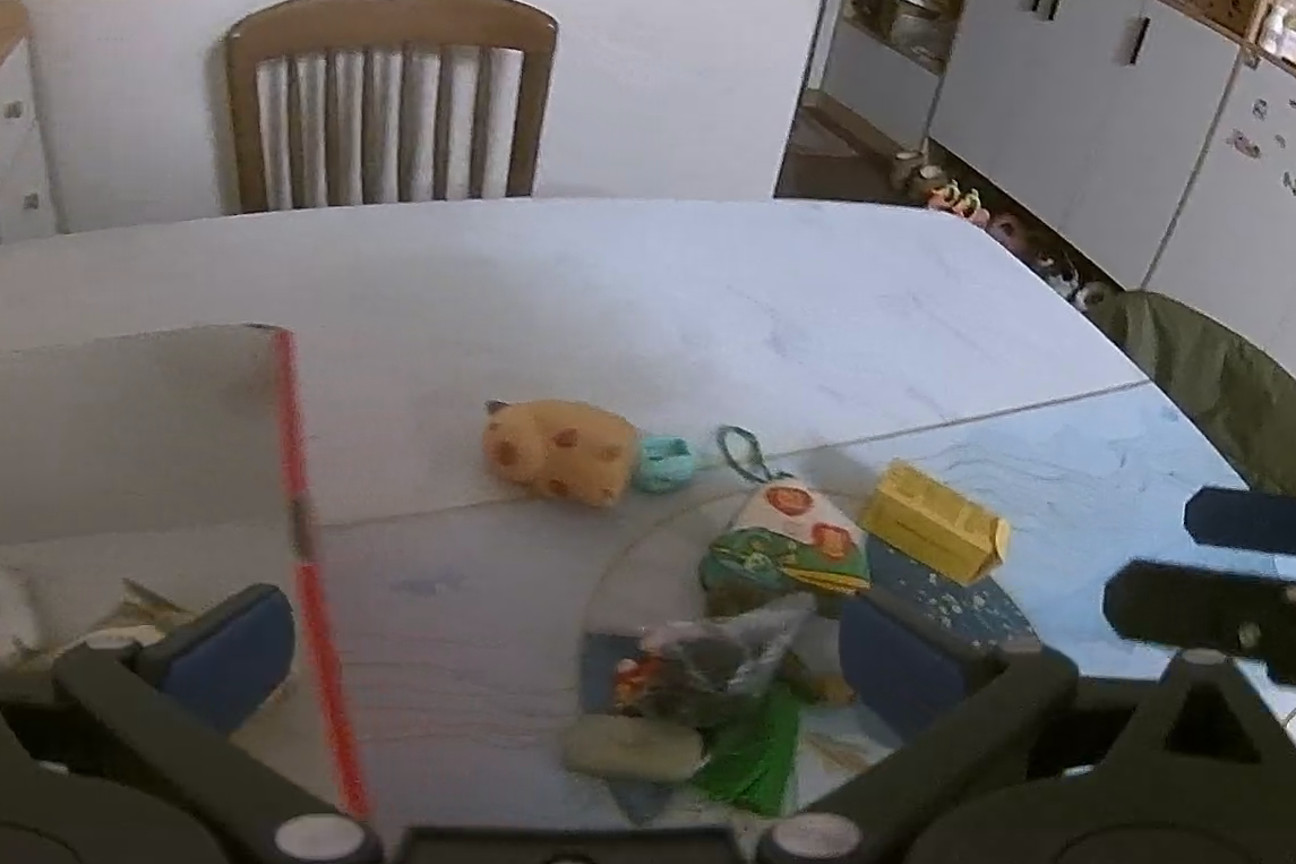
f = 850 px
Input: Of the two, the yellow box located at x=934, y=521 and the grey bar, which one is farther back? Answer in JSON.
Output: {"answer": "yellow box"}
Input: the orange plush vs the wooden chair, which is further away
Answer in JSON.
Output: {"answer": "wooden chair"}
Input: Of the dark plastic bag and the patterned pouch, which one is farther from the camera? Answer in JSON.
Output: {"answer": "patterned pouch"}
Input: How far away does the cardboard box located at x=24, y=439 sit from the point where this was shot? In inches, please. Answer in JSON.
Output: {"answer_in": 12.3}
Input: Please check if the orange plush's width goes beyond 3 inches. Answer in JSON.
Output: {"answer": false}
